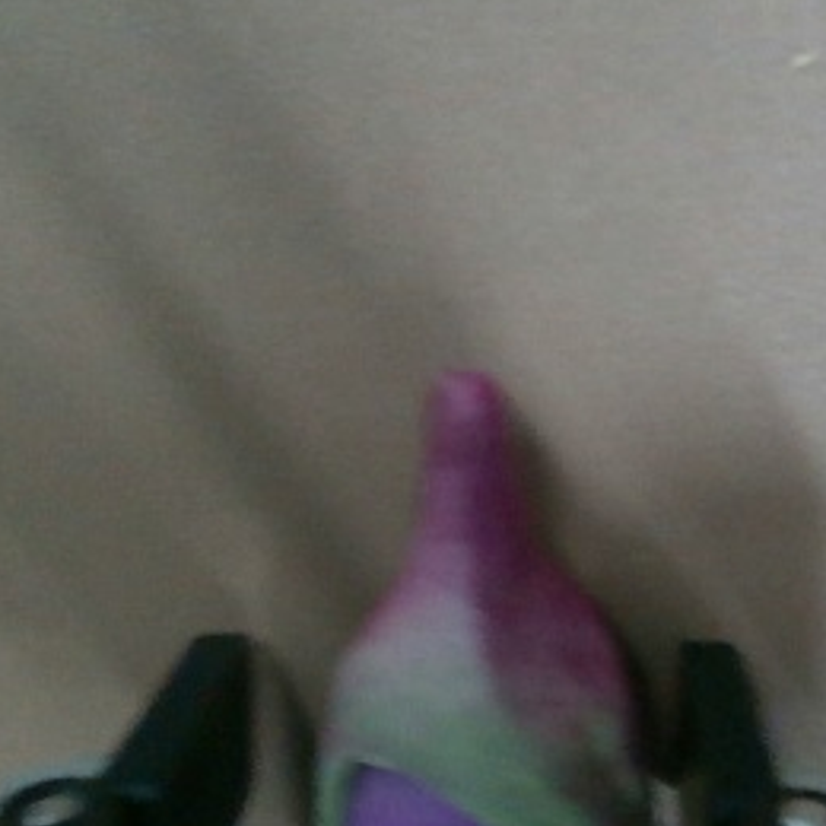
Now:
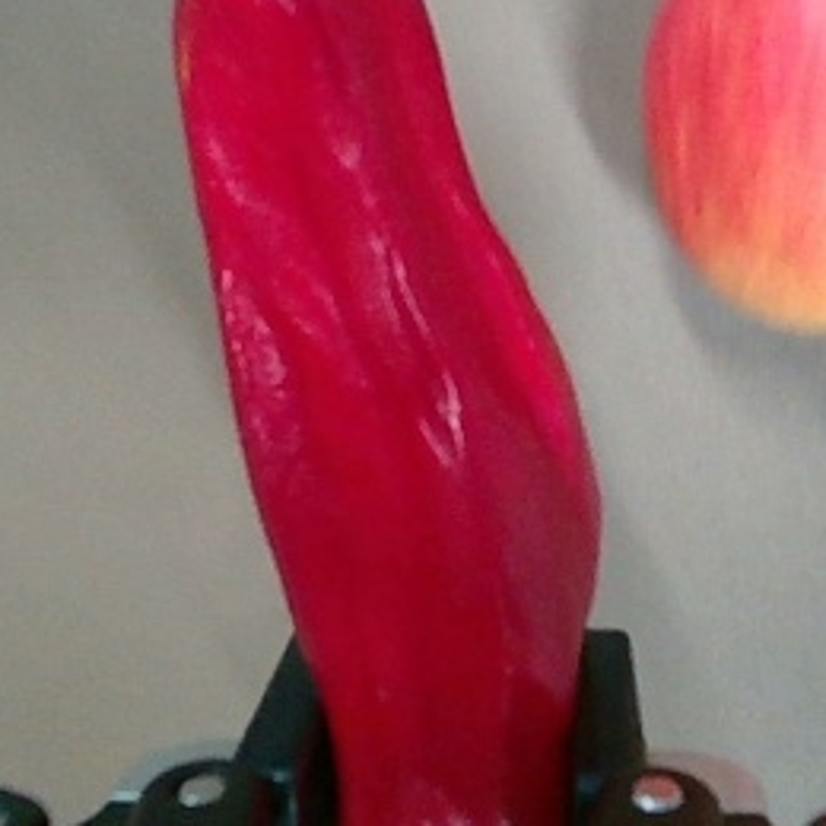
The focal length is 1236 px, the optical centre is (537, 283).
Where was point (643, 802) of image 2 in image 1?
on the gripper
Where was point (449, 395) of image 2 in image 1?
moved
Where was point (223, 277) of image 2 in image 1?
moved
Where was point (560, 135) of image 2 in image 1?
out of view
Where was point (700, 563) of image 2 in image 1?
out of view
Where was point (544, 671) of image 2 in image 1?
moved
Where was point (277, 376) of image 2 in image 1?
moved
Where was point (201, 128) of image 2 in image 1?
moved
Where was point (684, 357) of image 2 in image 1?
out of view
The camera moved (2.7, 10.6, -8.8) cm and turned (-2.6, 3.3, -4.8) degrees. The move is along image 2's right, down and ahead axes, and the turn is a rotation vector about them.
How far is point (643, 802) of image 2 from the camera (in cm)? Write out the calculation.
Match in image 1: it moves with the camera, so can't triangulate
Depth by eye ≈ 11.8 cm
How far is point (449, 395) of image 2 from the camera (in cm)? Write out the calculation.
Match in image 1: it moved, so can't triangulate
Depth by eye ≈ 12.3 cm
